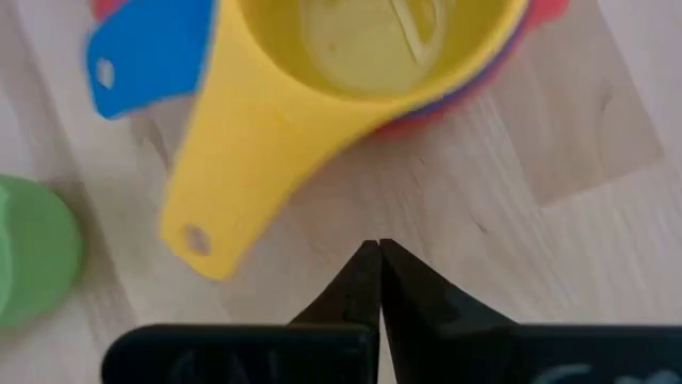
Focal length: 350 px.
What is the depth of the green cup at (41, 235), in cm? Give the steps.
Physical size ~ 5.6 cm
Edge pixels: (41, 186), (41, 313)
Size in pixels = 313 - 186 = 127 px
Depth = focal length * physical size / size in pixels = 350 * 5.6 / 127 = 15.4 cm
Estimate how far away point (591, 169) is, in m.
0.131
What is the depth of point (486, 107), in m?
0.137
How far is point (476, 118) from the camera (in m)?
0.137
